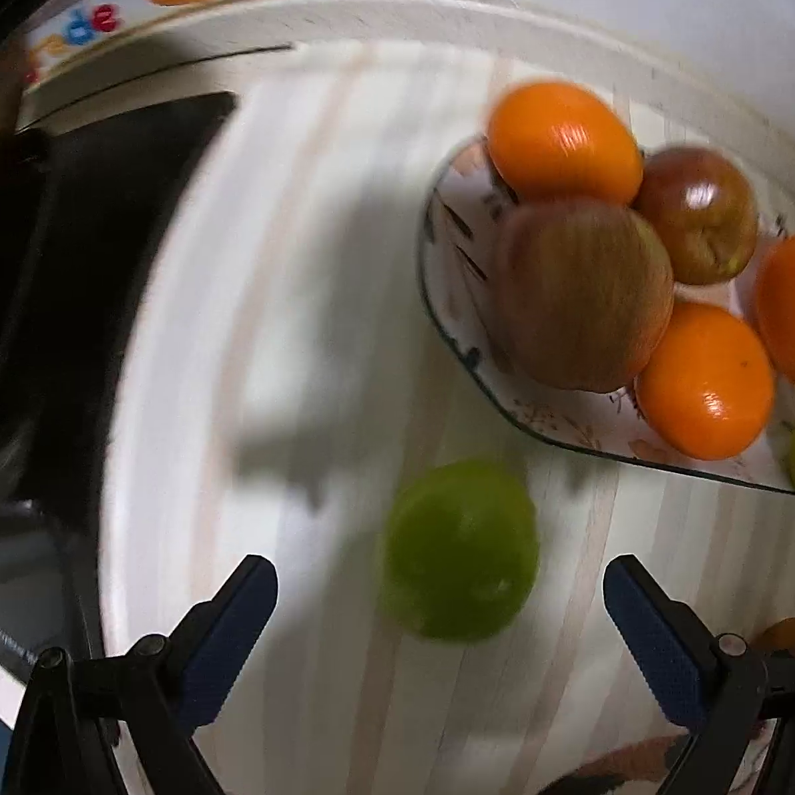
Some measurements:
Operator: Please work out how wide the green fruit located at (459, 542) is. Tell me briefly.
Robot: A gripper closing on the green fruit located at (459, 542) needs an opening of about 4.7cm.
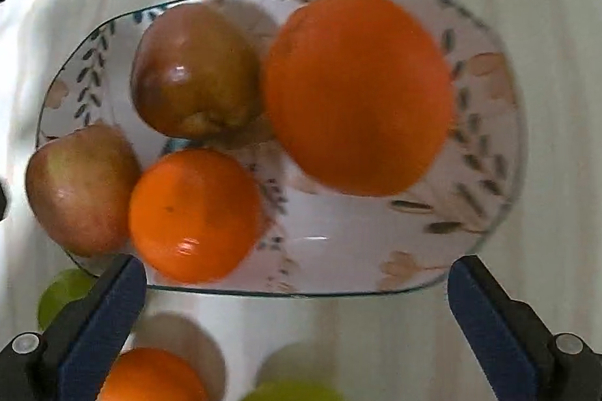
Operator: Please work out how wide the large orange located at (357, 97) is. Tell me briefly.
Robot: A gripper closing on the large orange located at (357, 97) needs an opening of about 7.5cm.
